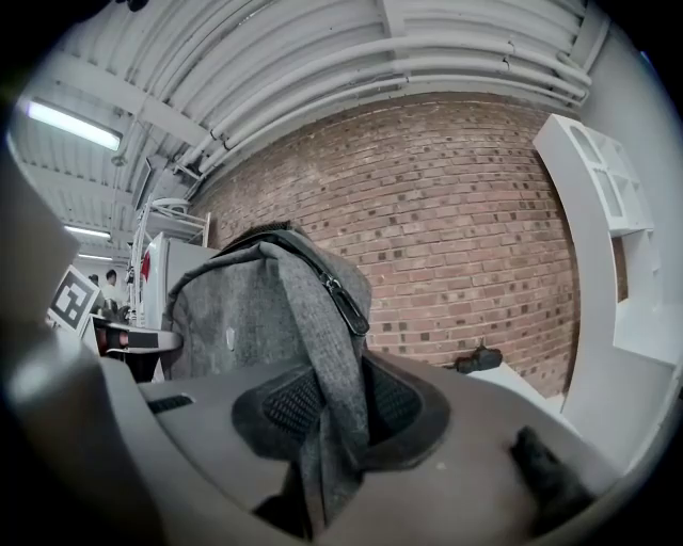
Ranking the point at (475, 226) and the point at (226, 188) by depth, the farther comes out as the point at (226, 188).
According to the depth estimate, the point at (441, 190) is 72 centimetres from the camera.
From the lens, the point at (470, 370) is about 54 centimetres away.
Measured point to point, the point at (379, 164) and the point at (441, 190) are 38 centimetres apart.
